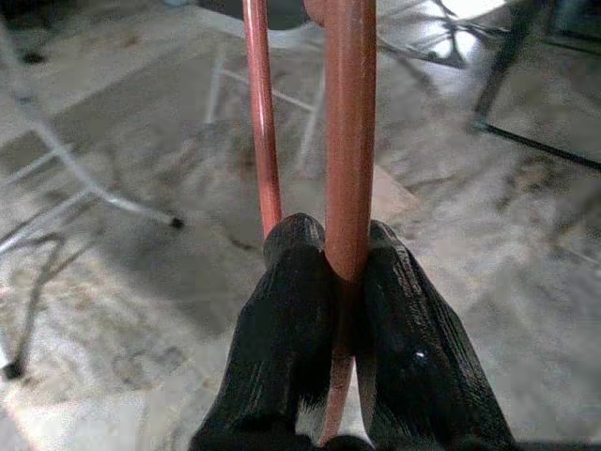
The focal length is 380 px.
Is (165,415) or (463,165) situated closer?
(165,415)

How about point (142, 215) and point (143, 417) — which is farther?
point (142, 215)

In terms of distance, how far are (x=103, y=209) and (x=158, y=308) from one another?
374 mm

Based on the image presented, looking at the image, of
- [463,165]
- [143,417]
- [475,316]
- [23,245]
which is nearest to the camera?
[143,417]

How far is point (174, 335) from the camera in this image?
861 mm

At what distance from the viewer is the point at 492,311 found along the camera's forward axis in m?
0.888

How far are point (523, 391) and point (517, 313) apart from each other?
0.170 m

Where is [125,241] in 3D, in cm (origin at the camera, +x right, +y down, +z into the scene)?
(-46.7, 5.2, 100.9)

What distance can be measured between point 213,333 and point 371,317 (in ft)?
2.811

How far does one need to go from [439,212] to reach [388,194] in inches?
5.86

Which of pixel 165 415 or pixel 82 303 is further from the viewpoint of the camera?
pixel 82 303

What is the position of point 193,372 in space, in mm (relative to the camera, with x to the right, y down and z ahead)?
(-230, 322, 815)

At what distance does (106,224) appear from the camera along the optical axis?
3.439 feet

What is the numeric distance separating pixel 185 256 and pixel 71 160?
1.168 feet

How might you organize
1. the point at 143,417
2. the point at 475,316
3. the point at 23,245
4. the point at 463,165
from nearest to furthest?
the point at 143,417 < the point at 475,316 < the point at 23,245 < the point at 463,165

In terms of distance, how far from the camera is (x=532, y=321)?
2.871ft

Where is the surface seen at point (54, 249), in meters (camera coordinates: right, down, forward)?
(-0.652, 0.072, 1.005)

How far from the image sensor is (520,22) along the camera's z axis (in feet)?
3.338

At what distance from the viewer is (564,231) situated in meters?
1.007

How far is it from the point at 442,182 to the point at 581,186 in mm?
393

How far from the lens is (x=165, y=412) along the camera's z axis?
77.0cm

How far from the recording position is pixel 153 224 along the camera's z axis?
104.0cm

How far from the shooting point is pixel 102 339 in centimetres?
85.9
